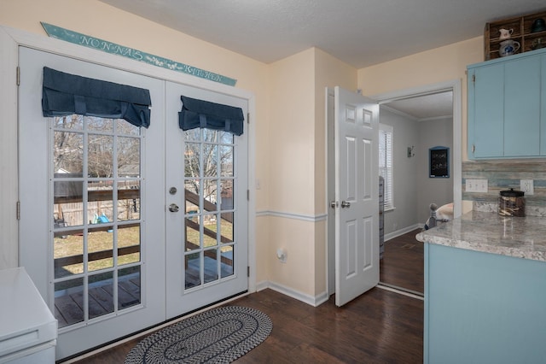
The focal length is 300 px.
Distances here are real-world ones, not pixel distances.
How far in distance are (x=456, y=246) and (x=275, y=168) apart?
195 cm

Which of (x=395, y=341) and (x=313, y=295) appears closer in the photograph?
(x=395, y=341)

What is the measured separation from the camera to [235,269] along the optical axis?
9.64 ft

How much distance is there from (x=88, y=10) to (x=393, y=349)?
10.3ft

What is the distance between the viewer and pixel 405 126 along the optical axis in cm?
610

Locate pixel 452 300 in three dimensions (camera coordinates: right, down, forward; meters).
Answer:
(0.95, 0.62, 1.56)

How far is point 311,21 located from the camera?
231cm

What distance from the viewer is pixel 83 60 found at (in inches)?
78.5

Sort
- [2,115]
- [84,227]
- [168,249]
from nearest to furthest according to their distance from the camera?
[2,115]
[84,227]
[168,249]

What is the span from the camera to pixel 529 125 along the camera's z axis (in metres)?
2.07

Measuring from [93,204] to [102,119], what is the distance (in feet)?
2.00

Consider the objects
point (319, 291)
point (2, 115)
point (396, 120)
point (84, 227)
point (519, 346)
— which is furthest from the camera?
point (396, 120)

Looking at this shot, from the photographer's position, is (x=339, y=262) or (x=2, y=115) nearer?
(x=2, y=115)

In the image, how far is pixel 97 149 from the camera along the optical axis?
6.84 feet

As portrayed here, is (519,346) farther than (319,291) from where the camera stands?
No

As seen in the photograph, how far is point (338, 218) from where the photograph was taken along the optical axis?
8.93 feet

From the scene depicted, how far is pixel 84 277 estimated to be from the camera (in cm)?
203

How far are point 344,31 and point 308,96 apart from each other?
2.04ft

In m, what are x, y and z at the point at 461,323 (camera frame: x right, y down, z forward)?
(0.98, 0.73, 1.54)

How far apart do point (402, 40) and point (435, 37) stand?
27 centimetres

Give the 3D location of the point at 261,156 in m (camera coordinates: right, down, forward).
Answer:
(-0.12, -0.27, 3.15)

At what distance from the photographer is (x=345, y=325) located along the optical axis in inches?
95.6

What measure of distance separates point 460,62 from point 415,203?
4366mm
